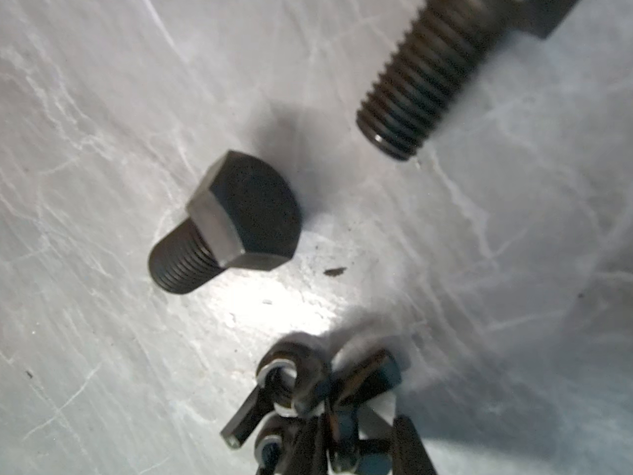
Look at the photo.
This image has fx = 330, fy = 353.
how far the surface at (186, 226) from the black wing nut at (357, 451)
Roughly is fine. 7 cm
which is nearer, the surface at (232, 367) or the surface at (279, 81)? The surface at (279, 81)
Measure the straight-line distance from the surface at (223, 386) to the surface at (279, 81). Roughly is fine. 9 cm
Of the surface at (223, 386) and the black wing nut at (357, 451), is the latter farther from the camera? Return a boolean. False
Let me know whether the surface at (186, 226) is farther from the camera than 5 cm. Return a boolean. True
